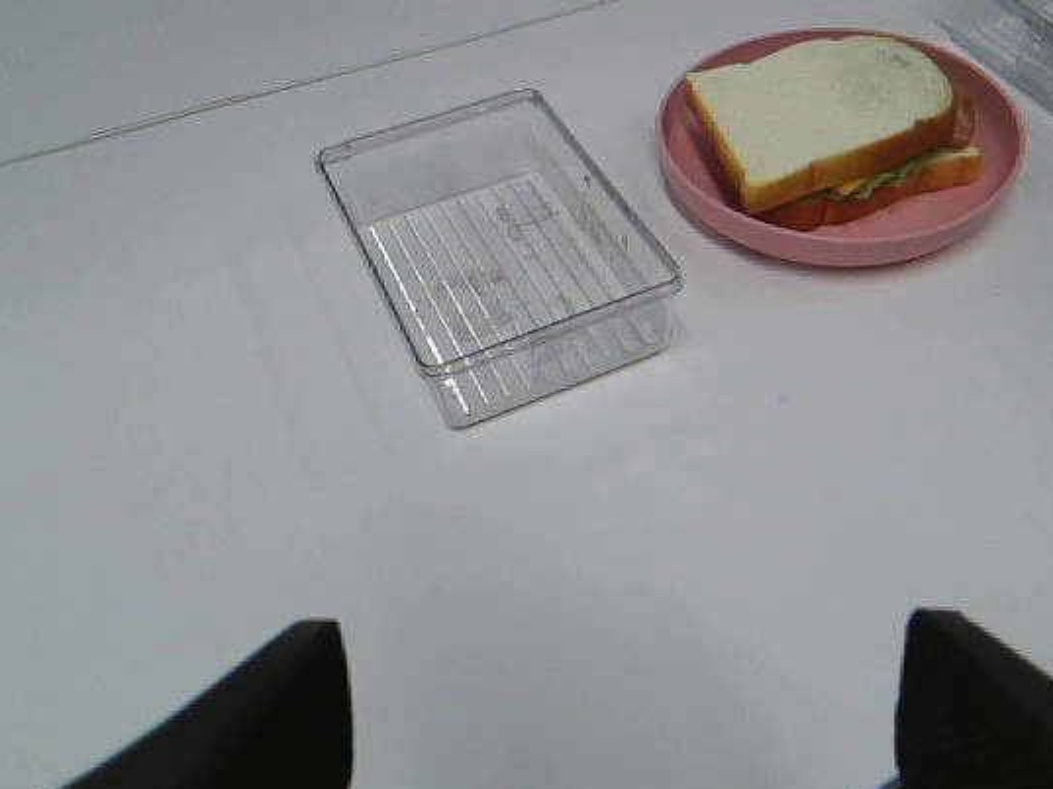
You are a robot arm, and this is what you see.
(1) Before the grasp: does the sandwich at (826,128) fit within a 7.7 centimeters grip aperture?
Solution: no
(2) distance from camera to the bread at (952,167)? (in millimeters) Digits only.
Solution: 552
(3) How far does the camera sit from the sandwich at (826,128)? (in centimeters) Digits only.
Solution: 52.8
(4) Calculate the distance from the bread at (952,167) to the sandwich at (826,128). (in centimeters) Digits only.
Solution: 8.1
